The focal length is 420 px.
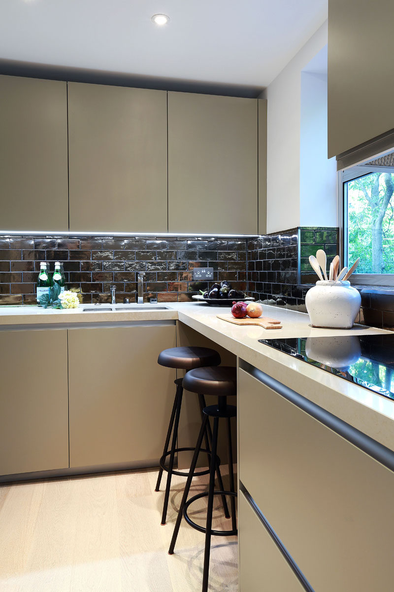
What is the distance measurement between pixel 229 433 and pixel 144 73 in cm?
227

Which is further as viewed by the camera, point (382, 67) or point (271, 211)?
point (271, 211)

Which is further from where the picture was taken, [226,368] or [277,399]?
[226,368]

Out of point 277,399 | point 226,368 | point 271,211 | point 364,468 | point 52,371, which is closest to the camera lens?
point 364,468

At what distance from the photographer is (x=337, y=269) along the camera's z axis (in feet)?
5.92

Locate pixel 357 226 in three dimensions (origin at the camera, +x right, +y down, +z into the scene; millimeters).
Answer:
(869, -375, 2279)

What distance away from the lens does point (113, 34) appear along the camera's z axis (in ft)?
7.39

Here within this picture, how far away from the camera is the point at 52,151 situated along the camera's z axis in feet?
8.63

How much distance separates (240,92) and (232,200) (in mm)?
827

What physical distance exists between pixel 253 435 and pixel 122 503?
1183 millimetres

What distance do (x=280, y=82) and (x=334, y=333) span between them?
6.23 feet

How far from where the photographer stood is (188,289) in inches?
125

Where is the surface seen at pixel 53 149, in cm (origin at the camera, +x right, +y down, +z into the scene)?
(-90, -92, 263)

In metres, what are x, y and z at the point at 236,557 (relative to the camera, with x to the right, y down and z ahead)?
(0.16, 1.07, 1.72)

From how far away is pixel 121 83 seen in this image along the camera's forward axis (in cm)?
284

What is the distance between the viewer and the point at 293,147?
8.29 ft

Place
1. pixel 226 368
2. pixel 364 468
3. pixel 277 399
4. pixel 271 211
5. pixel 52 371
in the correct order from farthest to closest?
pixel 271 211 → pixel 52 371 → pixel 226 368 → pixel 277 399 → pixel 364 468

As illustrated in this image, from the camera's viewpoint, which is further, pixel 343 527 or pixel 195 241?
pixel 195 241

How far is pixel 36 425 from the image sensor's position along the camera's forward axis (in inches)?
92.8

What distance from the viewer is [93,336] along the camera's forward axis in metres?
2.42

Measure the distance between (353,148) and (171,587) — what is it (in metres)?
1.65

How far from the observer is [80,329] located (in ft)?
7.88

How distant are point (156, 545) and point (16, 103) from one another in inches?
100.0
